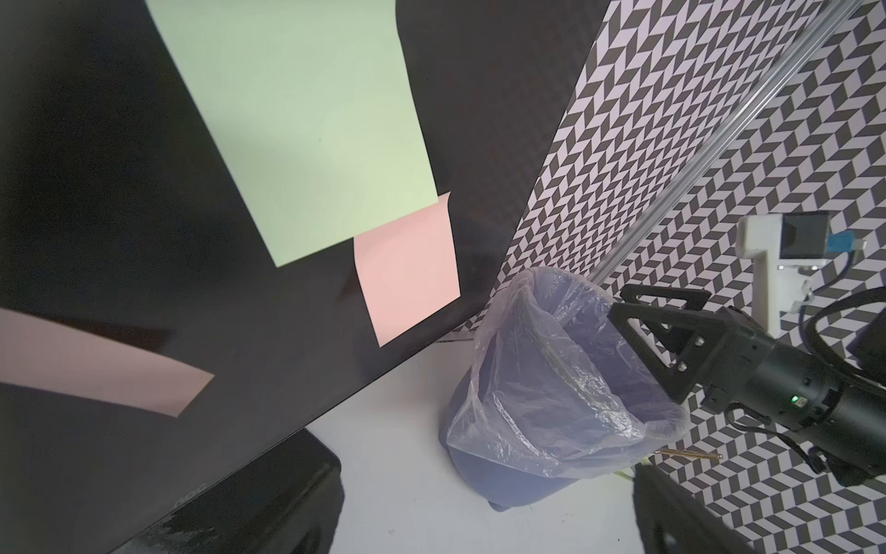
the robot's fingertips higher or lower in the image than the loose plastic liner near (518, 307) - lower
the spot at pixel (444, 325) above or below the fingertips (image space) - above
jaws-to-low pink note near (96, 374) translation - left by 4.7 inches, then up by 0.8 inches, then forward by 0.6 inches
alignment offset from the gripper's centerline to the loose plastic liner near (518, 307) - right by 2.4 inches, then down by 3.0 inches
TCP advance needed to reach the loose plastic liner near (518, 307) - 8.9 inches
